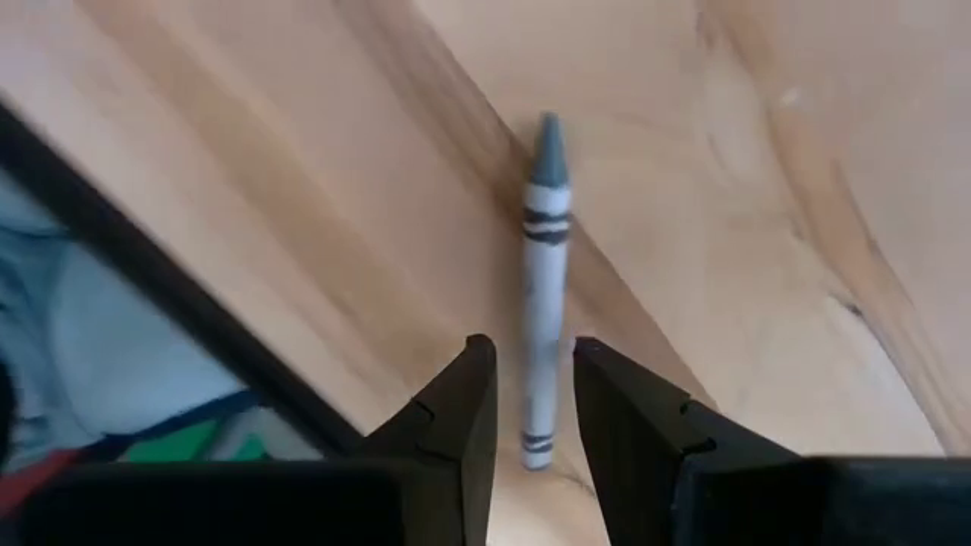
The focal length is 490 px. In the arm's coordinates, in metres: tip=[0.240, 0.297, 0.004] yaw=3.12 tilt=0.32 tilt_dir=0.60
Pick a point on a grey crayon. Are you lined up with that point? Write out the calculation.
Grey crayon: at (540, 288)
Spot straight below the gripper: (546, 344)
Offset right in the image ≈ -0.002 m
Offset up in the image ≈ 0.015 m
Image right, in the arm's axes = (cos(yaw), sin(yaw)) = (cos(3.12), sin(3.12)) = (-1.000, 0.022)
Image up, in the arm's axes = (-sin(yaw), cos(yaw)) = (-0.022, -1.000)
Move = offset right × image right + offset up × image up = -0.002 × (-1.000, 0.022) + 0.015 × (-0.022, -1.000) = (0.002, -0.015) m
Goal = tip + move = (0.240, 0.297) + (0.002, -0.015) = (0.242, 0.282) m
Distance to move = √(0.002² + (-0.015)²) = 0.015 m
Lined up (within 0.02 m)? 0.015 < 0.02, so yes
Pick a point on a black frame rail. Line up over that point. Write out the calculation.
Black frame rail: at (181, 288)
Spot straight below the gripper: (546, 344)
Offset right in the image ≈ -0.102 m
Offset up in the image ≈ -0.002 m
Image right, in the arm's axes = (cos(yaw), sin(yaw)) = (cos(3.12), sin(3.12)) = (-1.000, 0.022)
Image up, in the arm's axes = (-sin(yaw), cos(yaw)) = (-0.022, -1.000)
Move = offset right × image right + offset up × image up = -0.102 × (-1.000, 0.022) + (-0.002) × (-0.022, -1.000) = (0.102, 0.000) m
Goal = tip + move = (0.240, 0.297) + (0.102, 0.000) = (0.342, 0.297) m
Distance to move = √(0.102² + 0.000²) = 0.102 m
Lined up already (within 0.02 m)? 0.102 ≥ 0.02, so no
